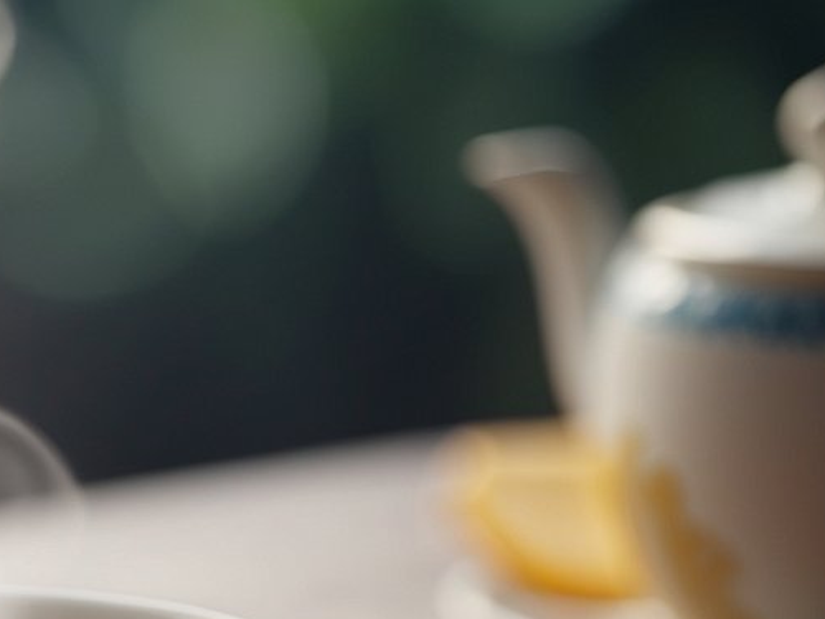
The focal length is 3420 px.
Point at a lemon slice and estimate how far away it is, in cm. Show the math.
Position in the image: (546, 507)
Endpoints: (457, 433), (644, 590)
Apparent size = sqrt((644 - 457)^2 + (590 - 433)^2) = 244 px
Actual size: about 5.1 cm
Distance = focal length * actual size / apparent size = 3420 * 5.1 / 244 = 71.5 cm
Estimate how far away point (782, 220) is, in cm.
65.7
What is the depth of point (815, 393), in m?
0.632
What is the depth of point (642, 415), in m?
0.658
